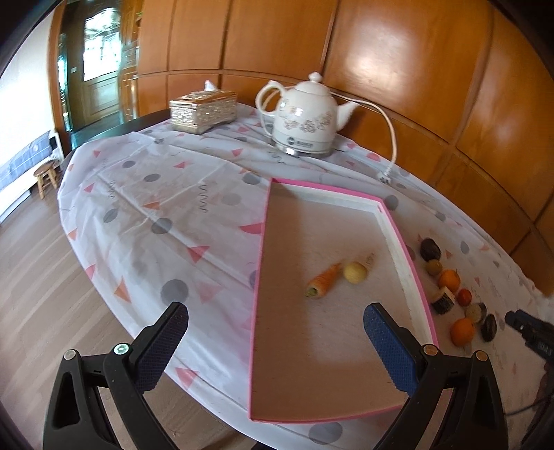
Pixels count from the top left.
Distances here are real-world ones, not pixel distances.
distance from pixel (454, 208) to pixel (202, 417) is roughly 66 cm
The extra depth of pixel (412, 301) over pixel (202, 417) is 7 cm.
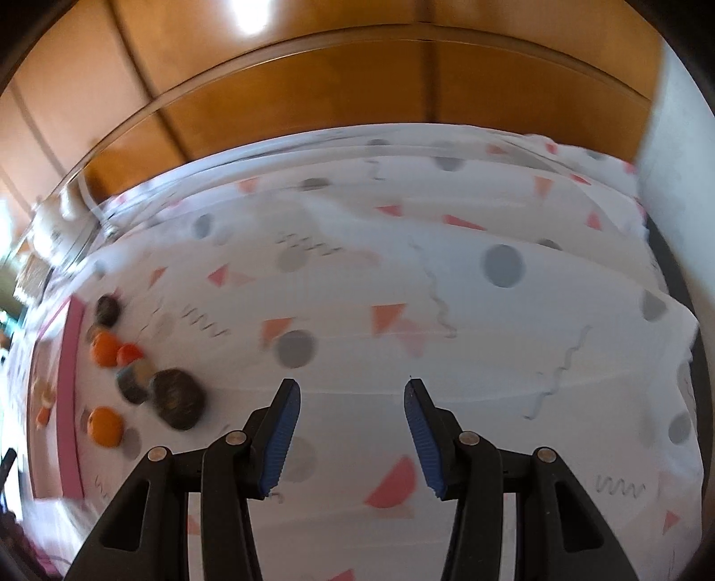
distance from pixel (257, 529) to pixel (529, 286) is roughly 25 cm
The extra depth of pixel (249, 98) over pixel (384, 268) is 5 cm.
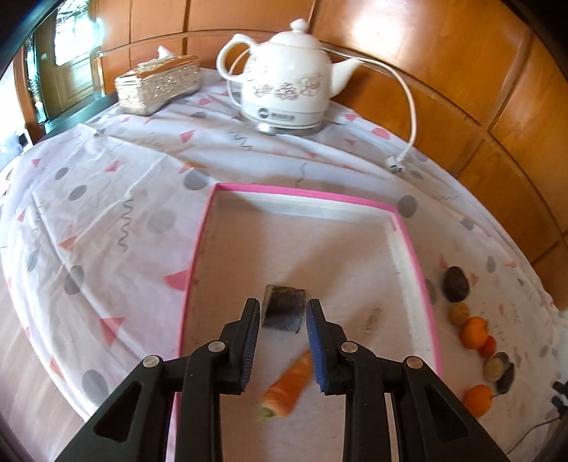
distance from pixel (235, 332) to pixel (180, 117) is roughly 37 cm
The extra depth of pixel (439, 149) over pixel (467, 286) is 13 cm.
